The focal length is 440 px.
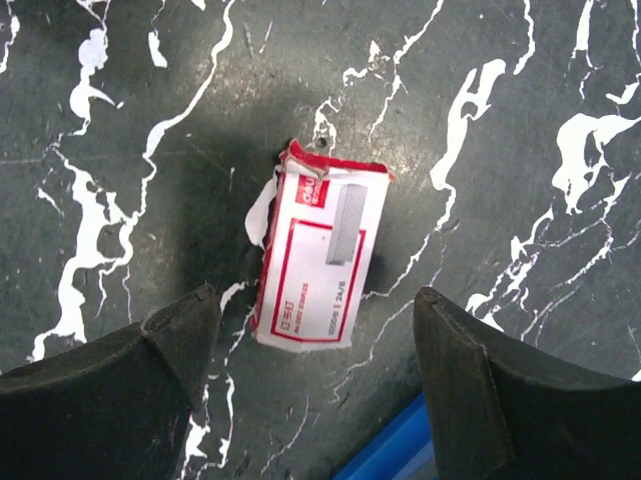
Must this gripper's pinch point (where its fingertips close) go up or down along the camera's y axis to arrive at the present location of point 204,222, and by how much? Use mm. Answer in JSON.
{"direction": "up", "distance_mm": 25}

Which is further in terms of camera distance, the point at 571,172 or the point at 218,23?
the point at 571,172

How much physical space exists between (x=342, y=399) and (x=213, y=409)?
0.054 meters

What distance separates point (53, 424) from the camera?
6.2 cm

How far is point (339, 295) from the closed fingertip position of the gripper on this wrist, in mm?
9

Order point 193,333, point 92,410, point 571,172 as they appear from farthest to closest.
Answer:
point 571,172
point 193,333
point 92,410

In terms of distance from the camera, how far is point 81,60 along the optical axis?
0.143 m

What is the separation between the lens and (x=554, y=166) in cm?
17.2

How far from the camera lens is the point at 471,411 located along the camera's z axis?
84 mm

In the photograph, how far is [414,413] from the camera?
18.6 cm

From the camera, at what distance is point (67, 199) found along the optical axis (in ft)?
0.501

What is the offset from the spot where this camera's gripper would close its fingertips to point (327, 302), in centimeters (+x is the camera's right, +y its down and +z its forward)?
(0.5, 0.3, 0.2)

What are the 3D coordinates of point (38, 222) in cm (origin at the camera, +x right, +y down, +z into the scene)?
(-9.8, -0.6, 15.3)

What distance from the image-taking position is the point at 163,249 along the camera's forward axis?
16.1 centimetres

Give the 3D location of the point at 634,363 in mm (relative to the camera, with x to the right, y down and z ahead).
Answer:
(152, 60, 202)

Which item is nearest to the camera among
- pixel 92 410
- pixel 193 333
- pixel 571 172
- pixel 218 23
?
pixel 92 410

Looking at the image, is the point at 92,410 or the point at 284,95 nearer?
the point at 92,410

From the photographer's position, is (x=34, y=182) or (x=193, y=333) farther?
(x=34, y=182)

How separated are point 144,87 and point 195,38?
0.077 ft

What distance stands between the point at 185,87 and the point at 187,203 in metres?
0.040

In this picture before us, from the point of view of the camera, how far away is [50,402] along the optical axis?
6.2 cm

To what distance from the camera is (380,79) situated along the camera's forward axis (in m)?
0.155

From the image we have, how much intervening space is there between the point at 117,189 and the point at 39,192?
0.084 ft

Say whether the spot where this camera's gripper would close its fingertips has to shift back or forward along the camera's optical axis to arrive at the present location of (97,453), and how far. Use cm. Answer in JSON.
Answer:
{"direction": "back", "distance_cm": 7.6}

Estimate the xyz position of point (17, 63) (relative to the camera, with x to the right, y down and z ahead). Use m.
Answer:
(-0.096, -0.056, 0.141)

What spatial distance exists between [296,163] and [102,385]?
0.086m
